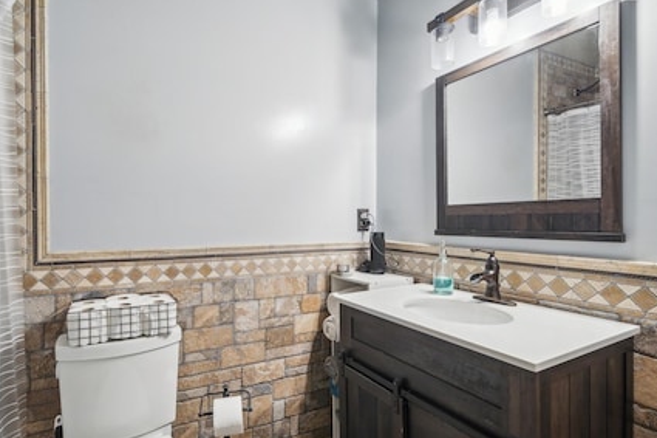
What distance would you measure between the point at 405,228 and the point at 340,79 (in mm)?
923

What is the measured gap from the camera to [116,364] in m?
1.25

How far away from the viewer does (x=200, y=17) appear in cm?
165

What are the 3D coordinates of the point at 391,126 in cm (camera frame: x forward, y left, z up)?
(216, -34, 54)

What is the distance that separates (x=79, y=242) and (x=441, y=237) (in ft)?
5.45

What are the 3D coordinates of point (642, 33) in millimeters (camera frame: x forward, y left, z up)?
(1264, -962, 582)

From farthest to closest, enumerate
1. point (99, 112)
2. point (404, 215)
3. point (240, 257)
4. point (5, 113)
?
point (404, 215)
point (240, 257)
point (99, 112)
point (5, 113)

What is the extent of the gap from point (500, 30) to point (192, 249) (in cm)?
162

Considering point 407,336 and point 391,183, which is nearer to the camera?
point 407,336

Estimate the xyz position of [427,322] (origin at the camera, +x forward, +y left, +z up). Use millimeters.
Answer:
(1209, -299, -326)

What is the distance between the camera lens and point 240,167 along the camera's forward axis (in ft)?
5.79

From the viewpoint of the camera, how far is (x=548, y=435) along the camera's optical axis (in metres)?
0.96

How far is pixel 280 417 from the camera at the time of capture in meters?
1.89

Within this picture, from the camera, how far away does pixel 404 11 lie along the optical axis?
2.05 m

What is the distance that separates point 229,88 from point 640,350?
5.98 feet

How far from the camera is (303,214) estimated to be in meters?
1.98

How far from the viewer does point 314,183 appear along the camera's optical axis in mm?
2017

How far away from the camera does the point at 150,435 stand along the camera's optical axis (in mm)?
1325

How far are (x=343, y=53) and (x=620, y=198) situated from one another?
58.3 inches

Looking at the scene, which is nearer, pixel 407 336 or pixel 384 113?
pixel 407 336

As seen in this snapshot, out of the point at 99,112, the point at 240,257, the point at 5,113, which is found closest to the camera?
the point at 5,113

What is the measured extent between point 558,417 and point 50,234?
1.78m

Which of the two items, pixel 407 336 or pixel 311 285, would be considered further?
pixel 311 285
